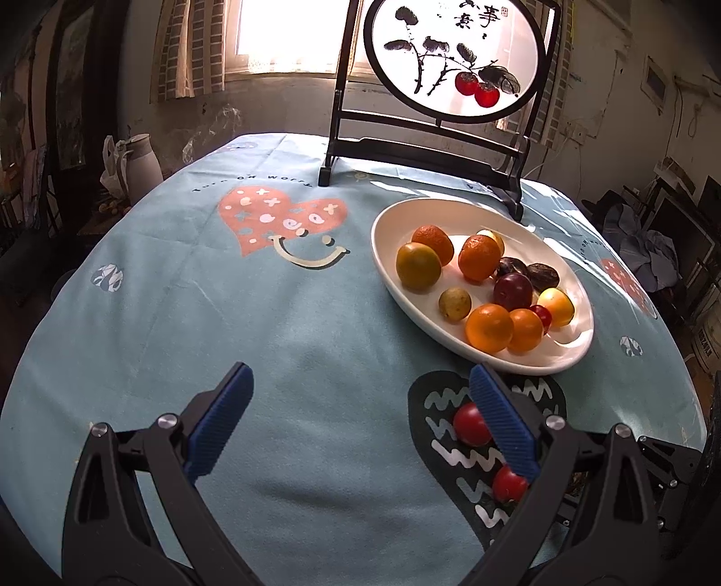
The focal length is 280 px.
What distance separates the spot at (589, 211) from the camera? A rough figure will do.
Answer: ~94 centimeters
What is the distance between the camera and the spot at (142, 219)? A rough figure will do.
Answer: ~25 centimeters
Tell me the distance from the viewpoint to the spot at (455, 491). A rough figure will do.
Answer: ~13 centimeters
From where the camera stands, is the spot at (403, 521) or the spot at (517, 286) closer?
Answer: the spot at (403, 521)
